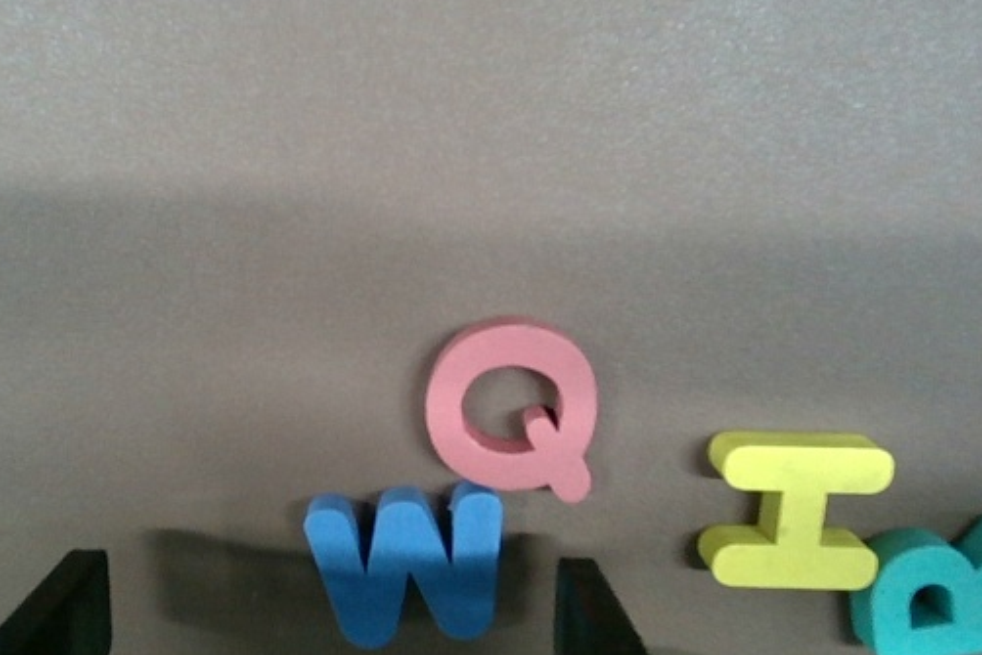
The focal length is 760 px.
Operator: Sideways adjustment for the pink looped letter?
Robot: right: 0.040 m
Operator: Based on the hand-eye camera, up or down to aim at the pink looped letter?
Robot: up
